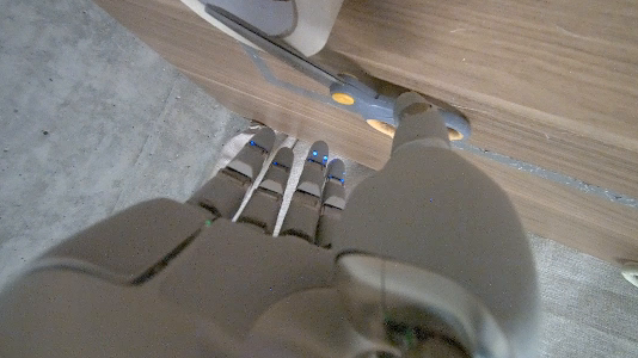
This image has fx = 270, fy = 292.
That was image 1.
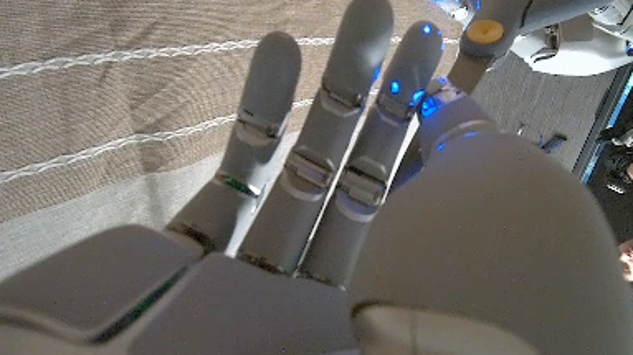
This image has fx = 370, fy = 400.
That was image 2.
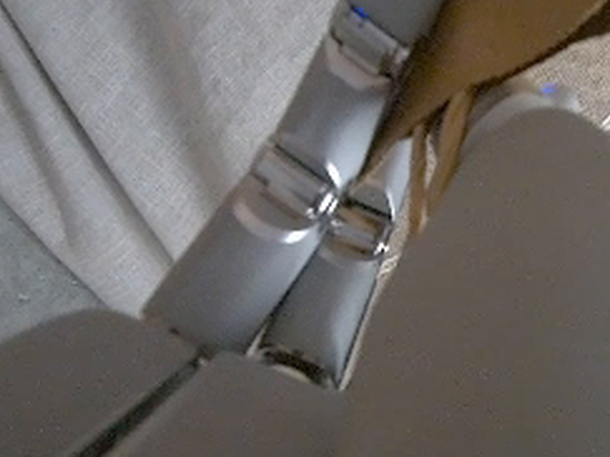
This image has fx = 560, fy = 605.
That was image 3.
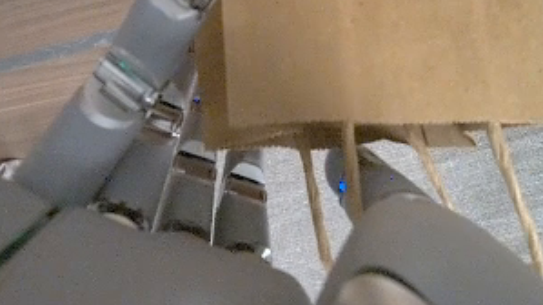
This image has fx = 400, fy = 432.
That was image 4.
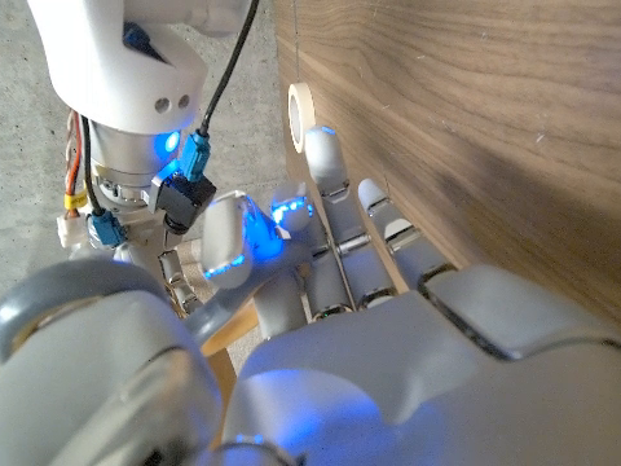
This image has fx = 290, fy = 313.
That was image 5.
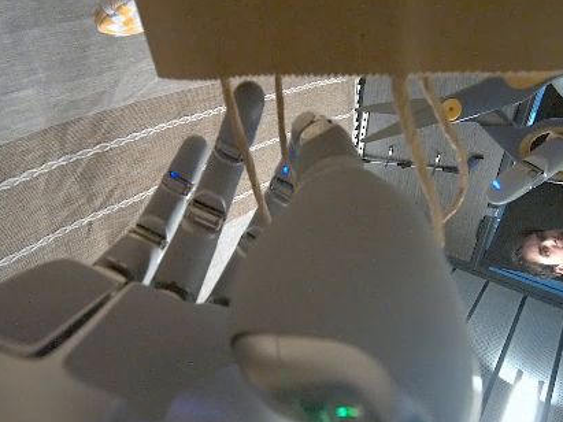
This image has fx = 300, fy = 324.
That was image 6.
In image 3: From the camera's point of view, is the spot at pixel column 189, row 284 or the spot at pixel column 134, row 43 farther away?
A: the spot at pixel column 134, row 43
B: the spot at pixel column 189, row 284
A: the spot at pixel column 134, row 43
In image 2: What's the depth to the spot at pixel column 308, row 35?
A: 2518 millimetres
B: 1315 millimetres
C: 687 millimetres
C: 687 millimetres
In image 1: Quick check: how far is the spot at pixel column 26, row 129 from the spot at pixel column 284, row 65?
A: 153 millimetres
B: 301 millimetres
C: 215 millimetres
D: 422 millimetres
B: 301 millimetres
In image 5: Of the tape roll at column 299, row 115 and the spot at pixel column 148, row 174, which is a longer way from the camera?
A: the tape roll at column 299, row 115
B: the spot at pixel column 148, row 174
A: the tape roll at column 299, row 115
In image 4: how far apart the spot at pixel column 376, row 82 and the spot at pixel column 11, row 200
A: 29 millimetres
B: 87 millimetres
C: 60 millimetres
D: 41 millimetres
B: 87 millimetres
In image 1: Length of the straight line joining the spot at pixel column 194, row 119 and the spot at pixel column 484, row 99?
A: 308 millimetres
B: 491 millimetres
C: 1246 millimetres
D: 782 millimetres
B: 491 millimetres
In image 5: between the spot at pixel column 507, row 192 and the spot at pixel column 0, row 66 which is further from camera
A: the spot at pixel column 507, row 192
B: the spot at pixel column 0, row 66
B: the spot at pixel column 0, row 66
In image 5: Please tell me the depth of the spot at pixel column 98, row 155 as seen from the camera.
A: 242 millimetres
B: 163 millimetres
B: 163 millimetres
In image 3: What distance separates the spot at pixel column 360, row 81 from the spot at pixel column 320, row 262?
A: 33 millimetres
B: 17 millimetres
A: 33 millimetres
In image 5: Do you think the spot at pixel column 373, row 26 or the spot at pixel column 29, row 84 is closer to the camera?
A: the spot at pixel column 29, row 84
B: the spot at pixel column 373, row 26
B: the spot at pixel column 373, row 26
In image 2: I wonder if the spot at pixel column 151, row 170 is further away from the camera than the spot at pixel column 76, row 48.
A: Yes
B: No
A: Yes
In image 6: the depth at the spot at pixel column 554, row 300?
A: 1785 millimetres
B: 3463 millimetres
A: 1785 millimetres
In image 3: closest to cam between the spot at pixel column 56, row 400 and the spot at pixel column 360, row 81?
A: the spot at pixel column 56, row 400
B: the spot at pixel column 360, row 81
A: the spot at pixel column 56, row 400
